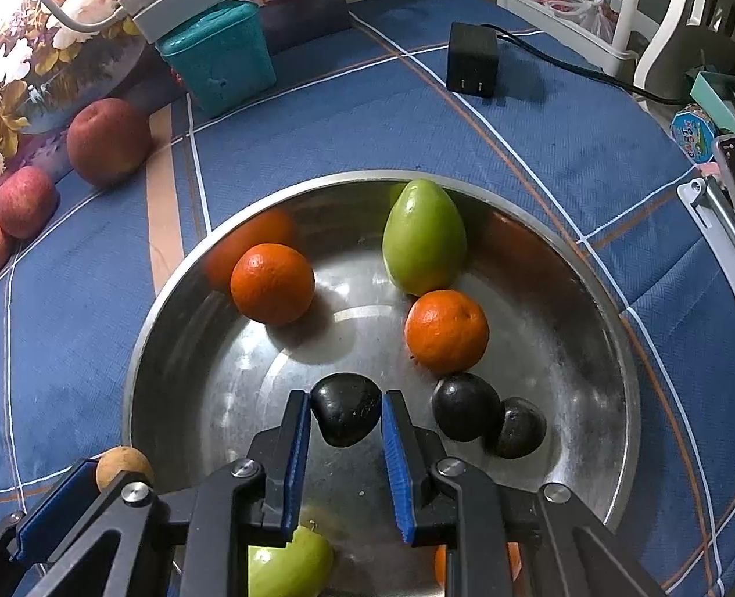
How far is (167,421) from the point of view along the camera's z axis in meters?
0.147

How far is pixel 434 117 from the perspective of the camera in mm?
227

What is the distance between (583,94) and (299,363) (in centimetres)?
31.6

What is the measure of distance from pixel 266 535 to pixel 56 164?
41.9 cm

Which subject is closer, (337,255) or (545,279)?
(545,279)

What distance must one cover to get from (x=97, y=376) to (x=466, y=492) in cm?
21.9

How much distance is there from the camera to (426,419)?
0.155 metres

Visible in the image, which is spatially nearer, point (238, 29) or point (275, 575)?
point (275, 575)

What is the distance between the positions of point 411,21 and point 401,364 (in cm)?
35.5

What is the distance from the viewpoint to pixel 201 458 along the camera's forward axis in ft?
0.498

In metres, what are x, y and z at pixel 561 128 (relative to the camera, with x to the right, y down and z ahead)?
(0.147, -0.128, 0.217)

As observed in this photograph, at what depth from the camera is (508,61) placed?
25.4cm

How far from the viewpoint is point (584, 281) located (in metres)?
0.137

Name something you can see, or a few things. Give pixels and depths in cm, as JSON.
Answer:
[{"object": "green pear-shaped fruit", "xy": [425, 245], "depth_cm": 14.6}, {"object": "green apple", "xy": [286, 572], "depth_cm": 10.1}, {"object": "black fruit", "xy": [346, 416], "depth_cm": 11.3}]

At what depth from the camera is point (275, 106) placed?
0.813ft

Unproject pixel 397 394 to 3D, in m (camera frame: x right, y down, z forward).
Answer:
(0.010, 0.033, 0.119)

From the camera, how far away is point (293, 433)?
0.091 metres

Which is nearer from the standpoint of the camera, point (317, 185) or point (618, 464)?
point (618, 464)
